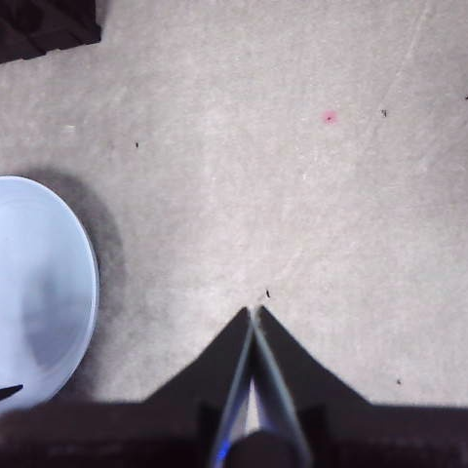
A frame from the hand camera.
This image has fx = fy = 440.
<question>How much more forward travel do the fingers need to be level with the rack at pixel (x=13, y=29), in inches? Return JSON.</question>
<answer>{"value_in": 11.4}</answer>
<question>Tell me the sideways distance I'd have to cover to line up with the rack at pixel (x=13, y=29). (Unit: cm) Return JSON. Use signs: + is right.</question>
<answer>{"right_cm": -20.2}</answer>
